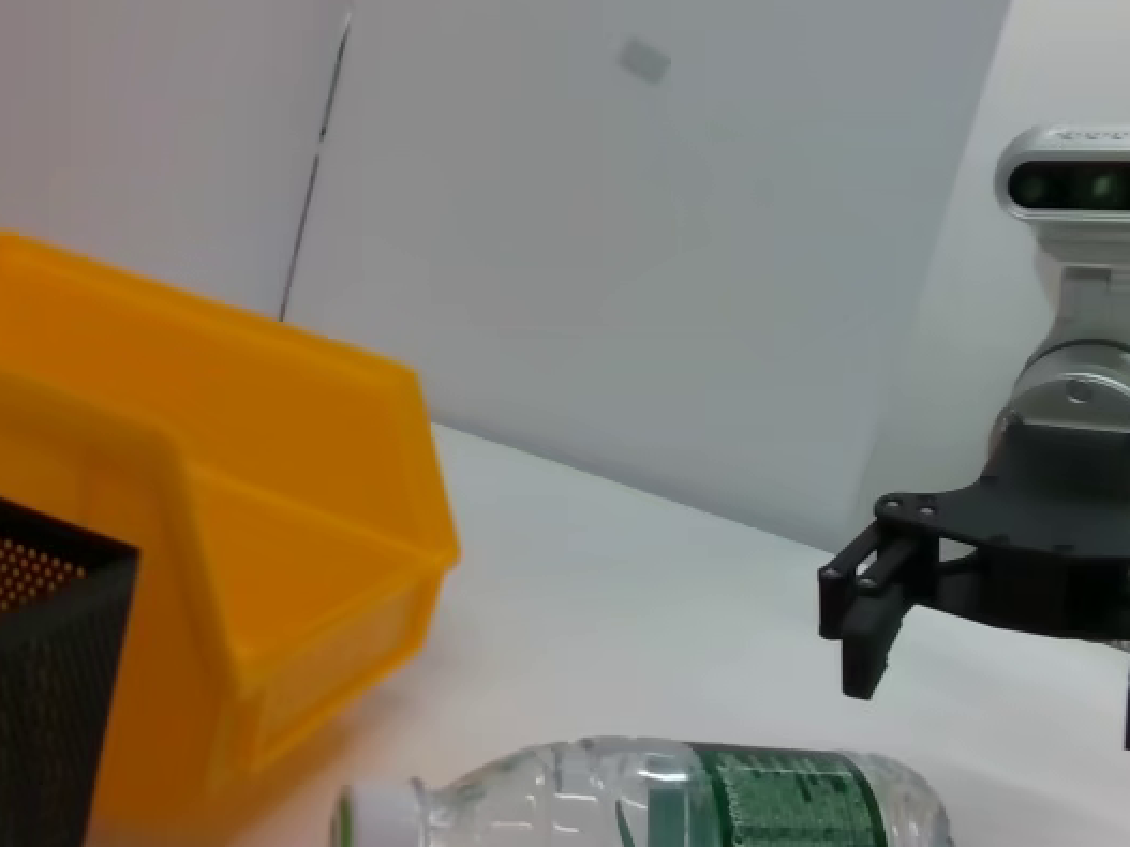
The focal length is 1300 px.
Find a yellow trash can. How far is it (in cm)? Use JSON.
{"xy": [296, 541], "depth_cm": 46.7}
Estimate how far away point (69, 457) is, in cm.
34.5
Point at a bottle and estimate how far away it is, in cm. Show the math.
Location: (590, 794)
Opposite edges: (344, 795), (933, 795)
Size in the image = 933 − 344 = 589 px
Actual size ≈ 17.3 cm
Depth = focal length × actual size ÷ size in the image = 1300 × 17.3 ÷ 589 = 38.2 cm
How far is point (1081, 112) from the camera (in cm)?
247.3
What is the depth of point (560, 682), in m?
0.53
